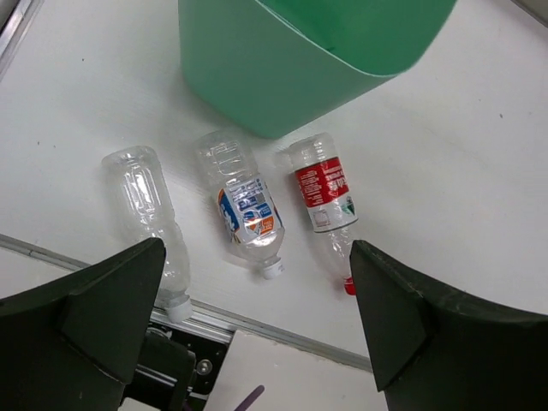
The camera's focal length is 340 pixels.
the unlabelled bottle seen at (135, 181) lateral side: left
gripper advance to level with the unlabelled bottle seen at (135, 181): 19.1 cm
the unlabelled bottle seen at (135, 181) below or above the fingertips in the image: above
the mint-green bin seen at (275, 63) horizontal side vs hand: right
